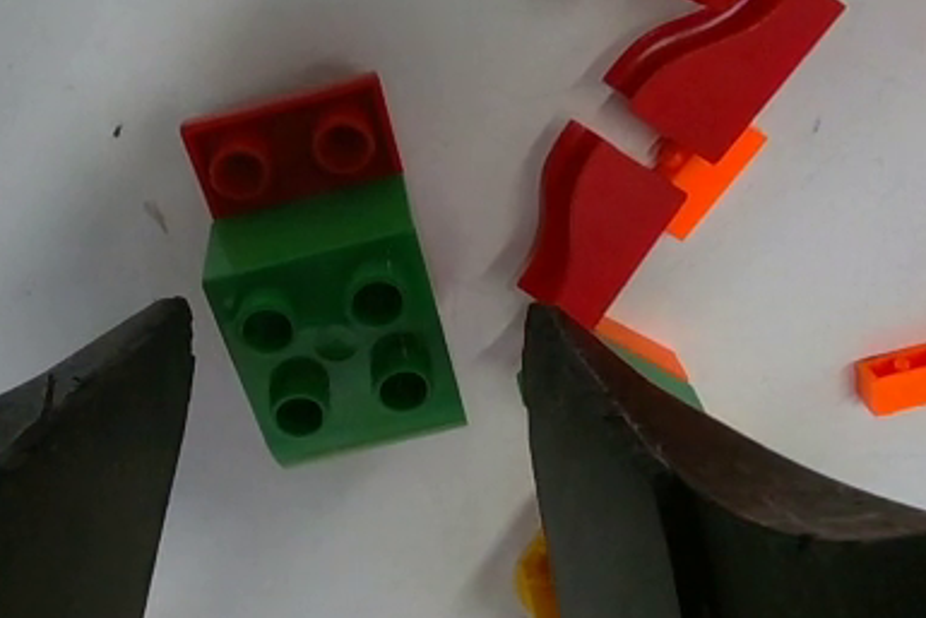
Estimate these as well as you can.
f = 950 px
(1) If the image were mistakenly rotated 180 degrees, which side of centre would the small orange plate seen at [922, 373] land on, right or left?
Solution: left
(2) Scanning sideways across the image, starting from which edge, right or left, would the small red brick seen at [297, 150] turn up sooner?
Solution: left
(3) If the image is read out row by row starting from the top, is the small red brick seen at [297, 150] reached before the green brick seen at [333, 330]?
Solution: yes
(4) If y coordinates were measured upward from the bottom edge of the photo, which of the green brick seen at [333, 330] or the small red brick seen at [297, 150] would have the smaller y?
Solution: the green brick
